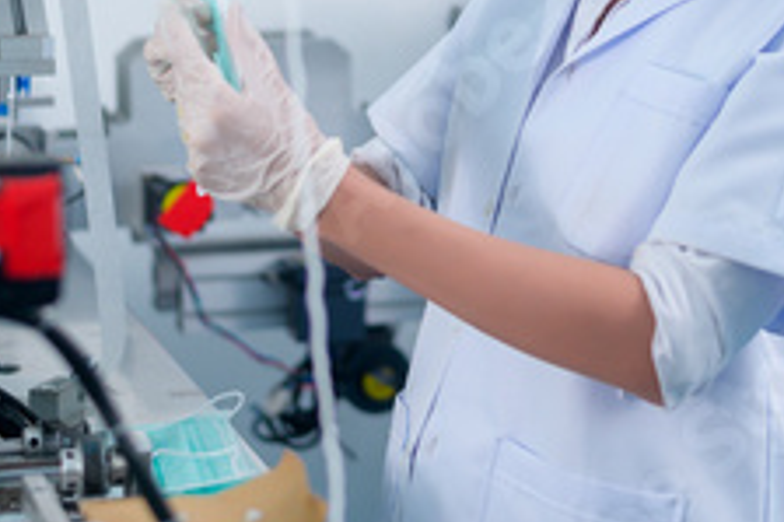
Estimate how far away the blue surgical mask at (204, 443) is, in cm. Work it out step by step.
Edges: (141, 435), (243, 401)
Actual span ≈ 8.4 cm
Span in pixels = √((243 - 141)² + (435 - 401)²) = 108 px
Focal length ≈ 1810 px
Depth = focal length · actual span / span in pixels = 1810 · 8.4 / 108 = 140.8 cm
